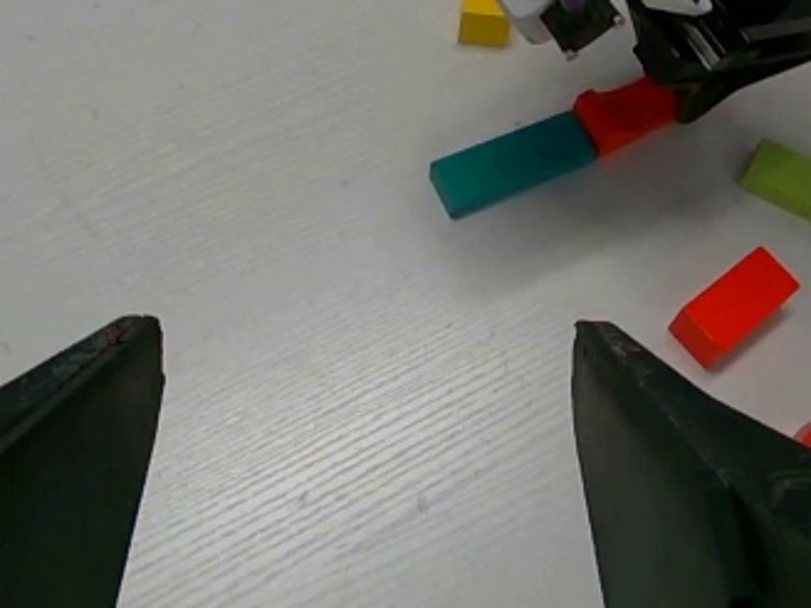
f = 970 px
How far are the tips of the gripper jaws from the lime-green block located at <787, 179> (cm)? -> 36.2 centimeters
Determine if the yellow cube is positioned left of the end effector. -> No
Along the line the hand is pointing, how far ahead of the fingertips does the yellow cube lie (cm)? -> 30.5 centimeters
